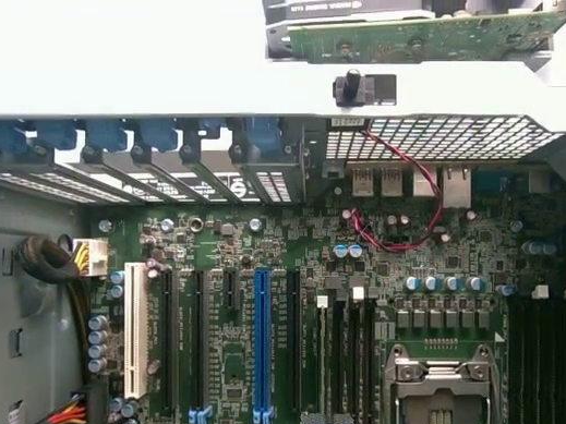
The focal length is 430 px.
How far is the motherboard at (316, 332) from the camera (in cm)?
28.1
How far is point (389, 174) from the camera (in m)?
0.268
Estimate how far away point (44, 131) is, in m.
0.166
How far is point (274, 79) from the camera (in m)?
0.134
